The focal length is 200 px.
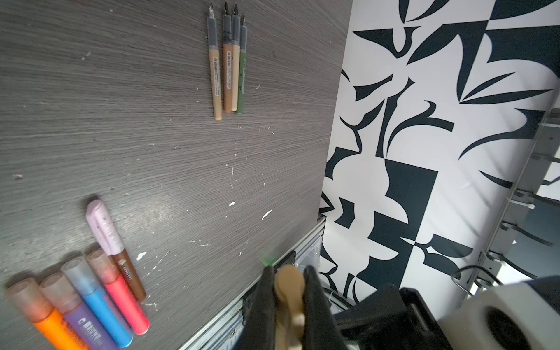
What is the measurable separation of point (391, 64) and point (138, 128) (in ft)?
1.994

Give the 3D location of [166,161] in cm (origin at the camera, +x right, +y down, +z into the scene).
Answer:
(-14.6, -0.6, 23.5)

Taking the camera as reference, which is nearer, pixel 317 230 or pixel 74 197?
pixel 74 197

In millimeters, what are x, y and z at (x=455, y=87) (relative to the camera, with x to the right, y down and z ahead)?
(411, -183, 477)

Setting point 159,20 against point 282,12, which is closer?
point 159,20

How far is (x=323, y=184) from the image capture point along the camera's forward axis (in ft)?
2.411

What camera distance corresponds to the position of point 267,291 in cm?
7.4

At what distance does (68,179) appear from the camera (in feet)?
0.567

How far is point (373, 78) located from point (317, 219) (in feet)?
1.552

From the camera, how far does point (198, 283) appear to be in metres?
0.322

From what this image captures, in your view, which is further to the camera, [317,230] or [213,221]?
[317,230]

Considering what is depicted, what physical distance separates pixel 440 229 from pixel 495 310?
54.6cm

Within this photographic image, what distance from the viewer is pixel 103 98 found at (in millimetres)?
178

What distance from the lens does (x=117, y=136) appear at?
0.633 ft

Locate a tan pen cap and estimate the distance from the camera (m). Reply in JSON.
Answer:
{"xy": [289, 284], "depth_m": 0.079}

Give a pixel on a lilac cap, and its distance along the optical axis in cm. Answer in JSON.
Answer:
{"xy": [103, 227], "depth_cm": 19.0}

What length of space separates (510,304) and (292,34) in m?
0.406

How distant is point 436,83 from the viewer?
496 millimetres

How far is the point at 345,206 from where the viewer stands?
699 millimetres
